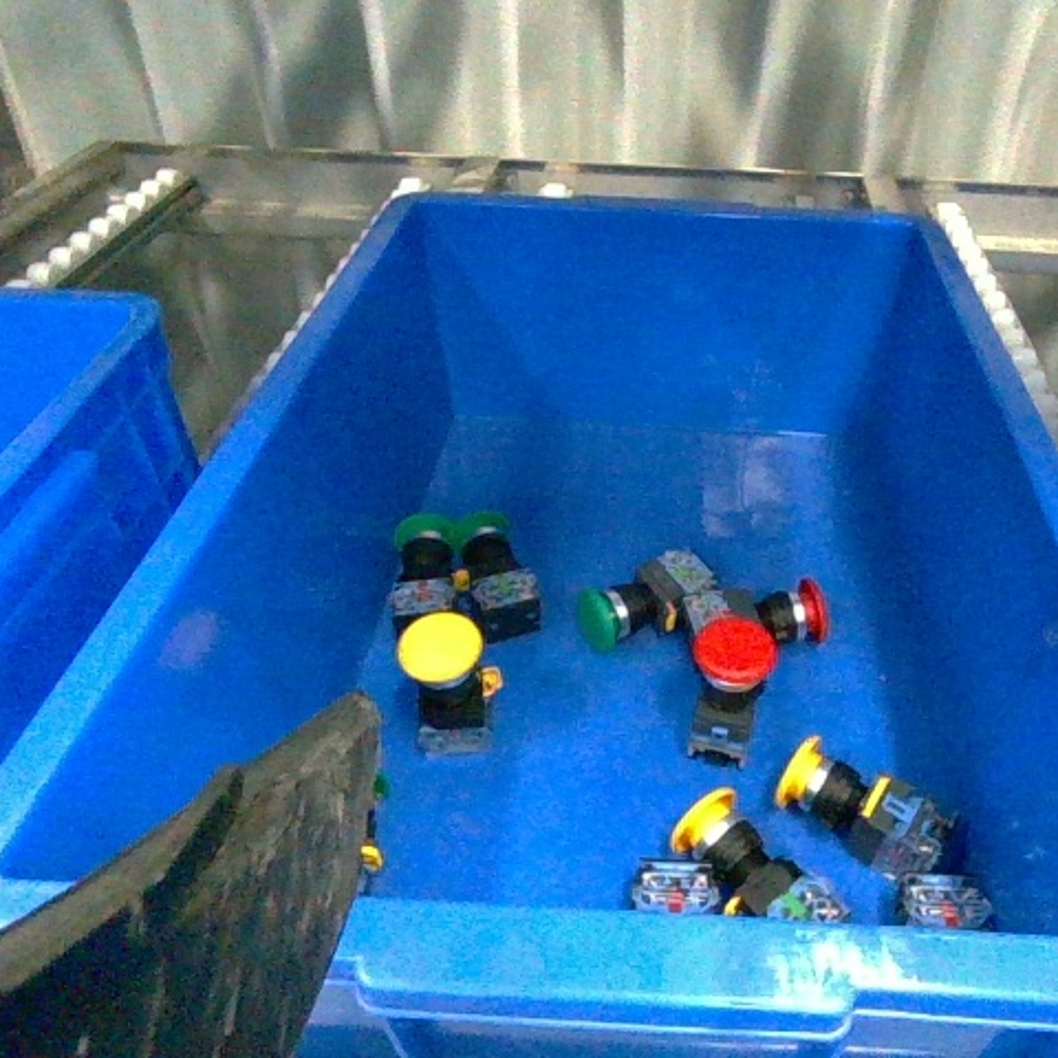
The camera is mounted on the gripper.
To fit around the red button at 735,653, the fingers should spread 0.04 m.
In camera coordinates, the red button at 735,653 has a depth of 0.44 m.
